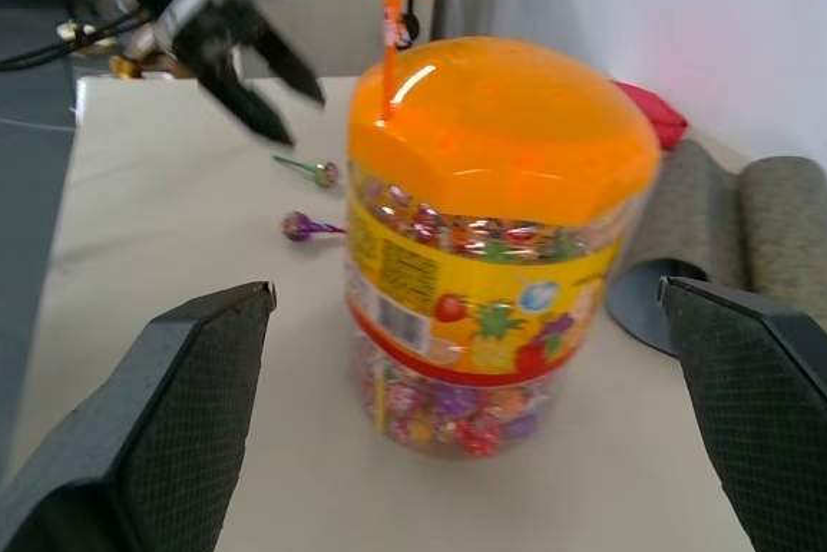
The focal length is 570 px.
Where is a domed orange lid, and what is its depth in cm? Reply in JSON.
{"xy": [505, 128], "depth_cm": 22.6}
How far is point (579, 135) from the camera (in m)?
0.228
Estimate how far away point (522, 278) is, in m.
0.247
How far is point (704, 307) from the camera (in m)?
0.088
